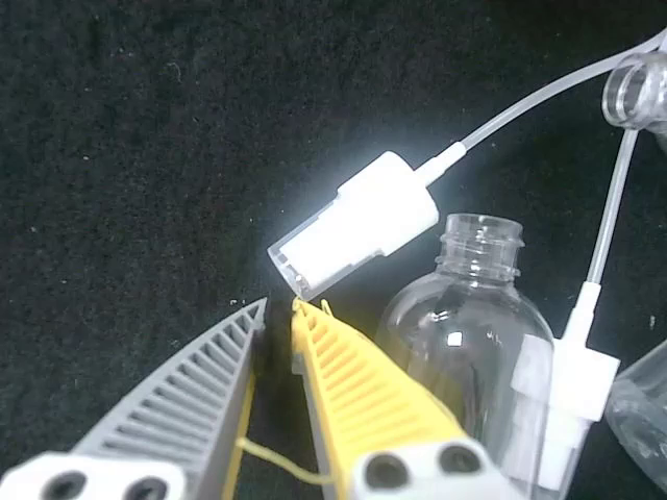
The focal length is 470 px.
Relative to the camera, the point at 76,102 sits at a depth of 13.6 cm.
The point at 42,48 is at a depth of 13.7 cm.
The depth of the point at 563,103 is 14.2 cm.
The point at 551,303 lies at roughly 13.6 cm from the camera.
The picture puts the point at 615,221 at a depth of 13.9 cm.
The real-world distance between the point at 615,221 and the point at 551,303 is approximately 3.1 cm.
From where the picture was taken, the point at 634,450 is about 13.4 cm away.
